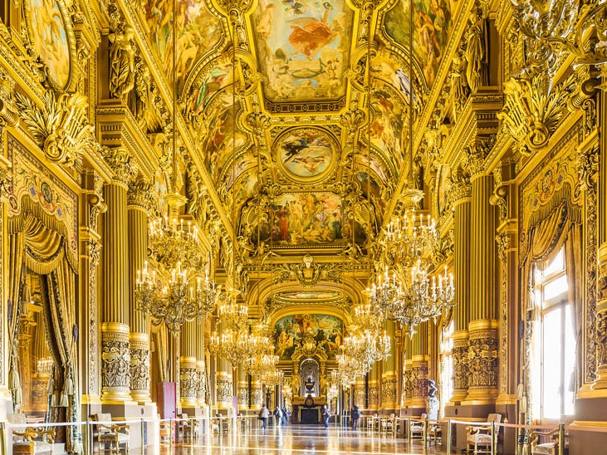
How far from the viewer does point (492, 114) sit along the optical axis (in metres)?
14.4

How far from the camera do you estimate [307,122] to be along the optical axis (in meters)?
26.4

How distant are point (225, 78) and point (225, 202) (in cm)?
880

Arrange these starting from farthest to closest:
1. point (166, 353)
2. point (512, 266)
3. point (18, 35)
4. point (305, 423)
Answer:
1. point (305, 423)
2. point (166, 353)
3. point (512, 266)
4. point (18, 35)

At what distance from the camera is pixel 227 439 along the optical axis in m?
20.3

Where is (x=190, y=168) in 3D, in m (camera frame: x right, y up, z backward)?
(-3.72, 1.95, -22.94)

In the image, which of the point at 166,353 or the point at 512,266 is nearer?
the point at 512,266

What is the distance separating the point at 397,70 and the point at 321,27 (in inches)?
104

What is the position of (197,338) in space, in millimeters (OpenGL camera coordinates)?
(-3731, -3888, -24517)

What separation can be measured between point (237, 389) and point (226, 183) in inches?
537

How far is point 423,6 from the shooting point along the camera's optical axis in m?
17.6

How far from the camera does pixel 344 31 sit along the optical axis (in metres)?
21.1

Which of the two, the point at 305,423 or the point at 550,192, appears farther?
the point at 305,423

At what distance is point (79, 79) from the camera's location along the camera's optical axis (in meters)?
13.3

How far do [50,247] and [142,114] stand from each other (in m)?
5.25

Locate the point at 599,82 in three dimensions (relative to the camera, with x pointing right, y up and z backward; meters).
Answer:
(3.59, 1.76, -8.59)

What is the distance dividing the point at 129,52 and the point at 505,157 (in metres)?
8.14

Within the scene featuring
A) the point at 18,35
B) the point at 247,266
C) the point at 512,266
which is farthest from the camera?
the point at 247,266

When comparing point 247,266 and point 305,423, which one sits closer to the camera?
point 247,266

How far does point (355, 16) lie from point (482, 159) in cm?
728

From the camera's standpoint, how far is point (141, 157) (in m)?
16.7

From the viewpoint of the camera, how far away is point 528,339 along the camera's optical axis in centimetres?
1289

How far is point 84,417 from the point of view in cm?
1307
